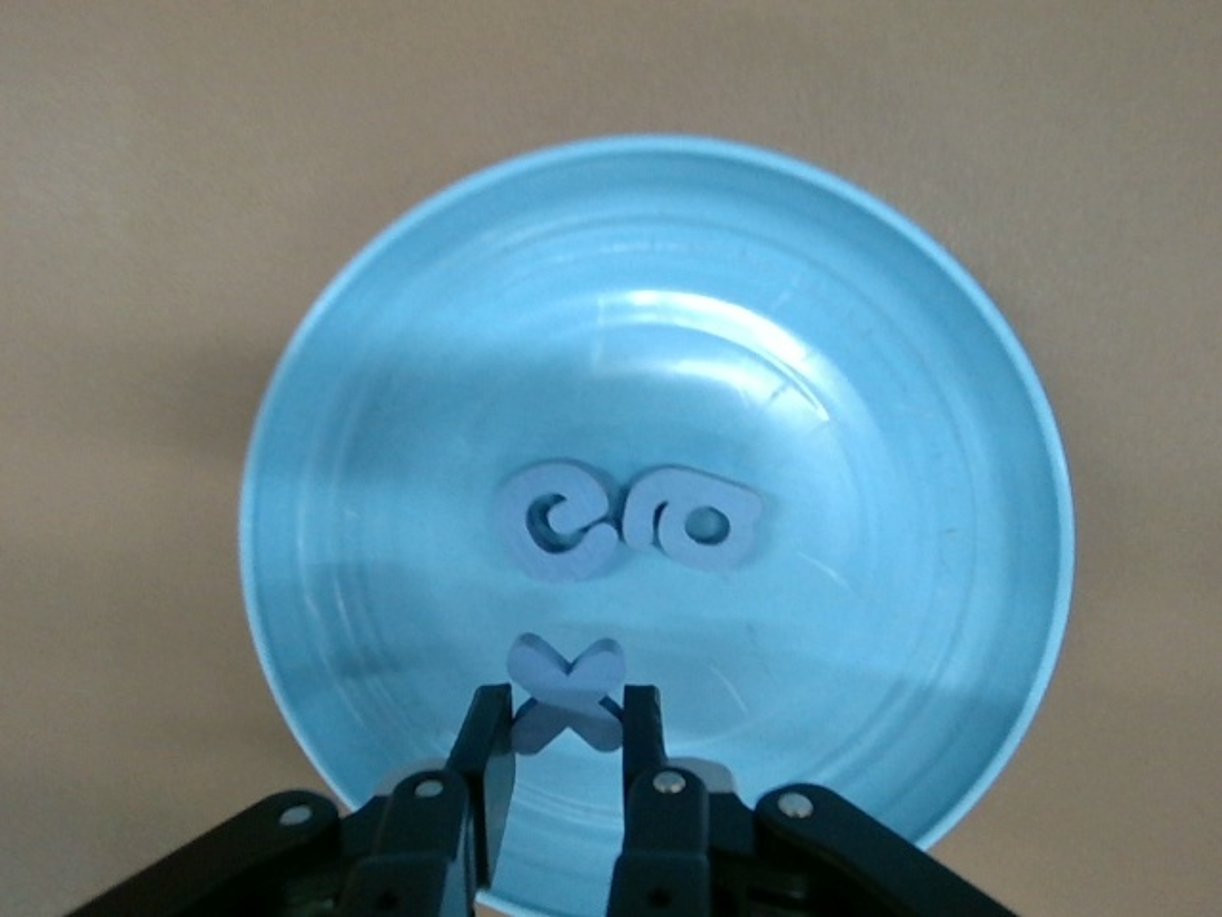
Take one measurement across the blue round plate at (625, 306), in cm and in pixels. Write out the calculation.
Real span: about 19.1 cm
Edges: (251, 453), (1070, 508)
Span in the image = sqrt((1070 - 251)^2 + (508 - 453)^2) = 821 px
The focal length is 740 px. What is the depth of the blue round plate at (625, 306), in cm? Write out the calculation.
Distance from the camera = focal length * real span / span in the image = 740 * 19.1 / 821 = 17.2 cm
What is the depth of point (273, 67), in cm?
18.5
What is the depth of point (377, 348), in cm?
17.9
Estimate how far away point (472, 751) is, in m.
0.13
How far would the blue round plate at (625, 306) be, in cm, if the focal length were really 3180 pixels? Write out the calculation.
Distance from the camera = focal length * real span / span in the image = 3180 * 19.1 / 821 = 74.0 cm
